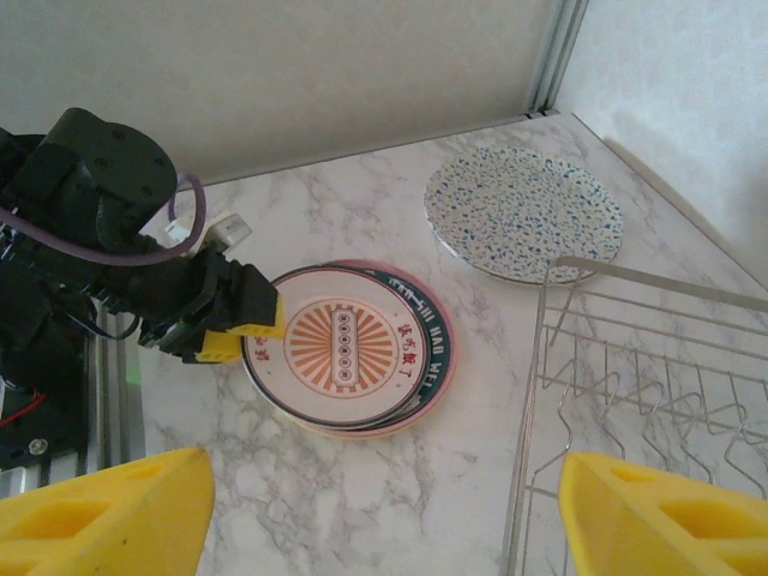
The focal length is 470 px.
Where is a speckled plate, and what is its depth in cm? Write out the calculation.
Pixel: (508, 209)
Edge pixels: (428, 188), (619, 244)
Apparent span = sqrt((619 - 428)**2 + (244 - 188)**2) = 199 px
Real span ~ 24.8 cm
Distance from the camera = focal length * real span / apparent span = 470 * 24.8 / 199 = 58.6 cm
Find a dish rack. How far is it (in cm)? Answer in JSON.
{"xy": [649, 372], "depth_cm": 48.7}
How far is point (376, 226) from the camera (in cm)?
60.9
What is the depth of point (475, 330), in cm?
51.4
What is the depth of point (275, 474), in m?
0.413
